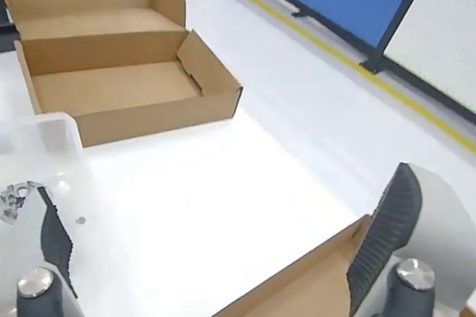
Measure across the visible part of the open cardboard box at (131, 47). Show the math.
Actual size ≈ 32.1 cm
Edge pixels: (22, 69), (197, 34)
Apparent size = √((197 - 22)² + (69 - 34)²) = 178 px
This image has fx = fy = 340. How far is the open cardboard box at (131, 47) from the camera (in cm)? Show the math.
Distance = focal length · actual size / apparent size = 340 · 32.1 / 178 = 61.3 cm
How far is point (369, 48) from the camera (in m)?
1.86
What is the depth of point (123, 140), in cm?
50.0
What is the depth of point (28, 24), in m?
0.67
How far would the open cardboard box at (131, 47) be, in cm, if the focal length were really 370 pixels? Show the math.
Distance = focal length · actual size / apparent size = 370 · 32.1 / 178 = 66.7 cm
